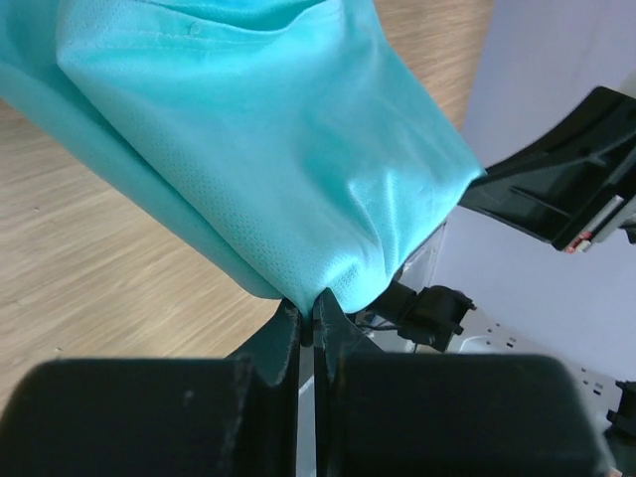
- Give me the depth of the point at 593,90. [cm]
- 26.6 cm
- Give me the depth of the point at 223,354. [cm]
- 37.9 cm
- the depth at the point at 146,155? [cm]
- 14.1 cm
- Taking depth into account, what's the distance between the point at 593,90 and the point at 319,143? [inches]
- 8.2 in
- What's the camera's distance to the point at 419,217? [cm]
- 20.8 cm
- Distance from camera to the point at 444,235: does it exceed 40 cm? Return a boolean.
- true
